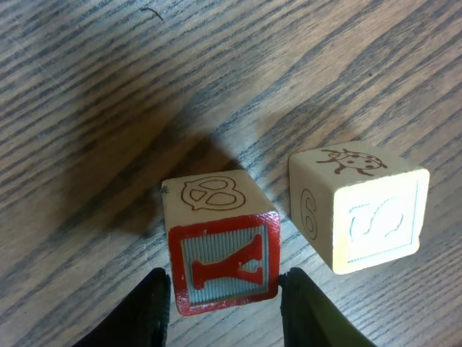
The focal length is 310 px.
grip width for the small wooden block at pixel x=222, y=217: 29 mm.
the small wooden block at pixel x=222, y=217 actual length: 41 mm.
the cream-faced block at pixel x=359, y=188 real width: 41 mm.
